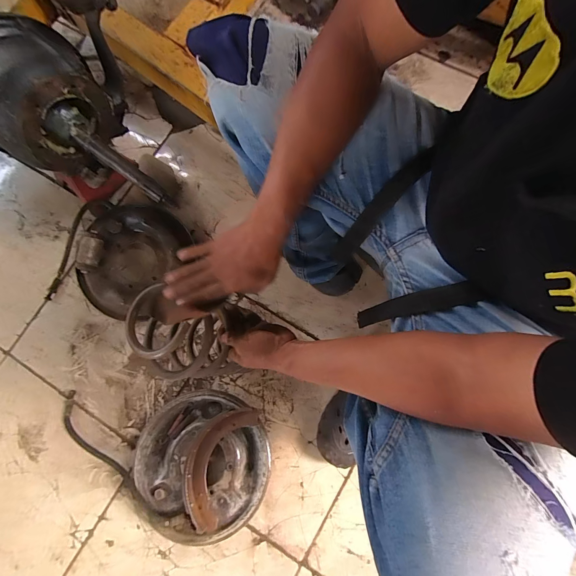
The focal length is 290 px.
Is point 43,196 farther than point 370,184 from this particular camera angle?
Yes

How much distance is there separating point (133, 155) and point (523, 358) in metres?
0.90

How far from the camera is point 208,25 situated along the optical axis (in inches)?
13.12

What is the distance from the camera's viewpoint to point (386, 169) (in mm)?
359

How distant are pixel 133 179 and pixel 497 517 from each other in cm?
61.7

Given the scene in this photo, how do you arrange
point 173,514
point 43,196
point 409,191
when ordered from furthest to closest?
1. point 43,196
2. point 173,514
3. point 409,191

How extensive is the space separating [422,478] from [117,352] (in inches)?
26.22

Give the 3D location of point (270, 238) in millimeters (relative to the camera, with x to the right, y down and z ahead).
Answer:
(-22, -61, 356)

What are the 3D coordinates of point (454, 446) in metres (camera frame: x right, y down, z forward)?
(0.147, 0.139, 0.259)

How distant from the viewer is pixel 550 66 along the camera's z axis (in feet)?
0.57

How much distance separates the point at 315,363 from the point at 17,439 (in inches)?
28.53

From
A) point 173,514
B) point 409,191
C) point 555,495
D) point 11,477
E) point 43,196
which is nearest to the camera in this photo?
point 555,495

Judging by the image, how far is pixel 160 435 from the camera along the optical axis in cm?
60.7

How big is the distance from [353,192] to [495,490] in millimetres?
322

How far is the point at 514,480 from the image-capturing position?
0.23 metres

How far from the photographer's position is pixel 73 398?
2.159ft

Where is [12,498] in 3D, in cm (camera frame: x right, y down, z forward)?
(-58.0, 44.3, 61.8)

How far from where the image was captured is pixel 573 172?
181mm

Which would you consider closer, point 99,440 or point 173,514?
point 173,514

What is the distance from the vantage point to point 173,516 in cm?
56.0

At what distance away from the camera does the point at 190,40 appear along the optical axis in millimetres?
336

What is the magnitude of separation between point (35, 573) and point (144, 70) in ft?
3.56
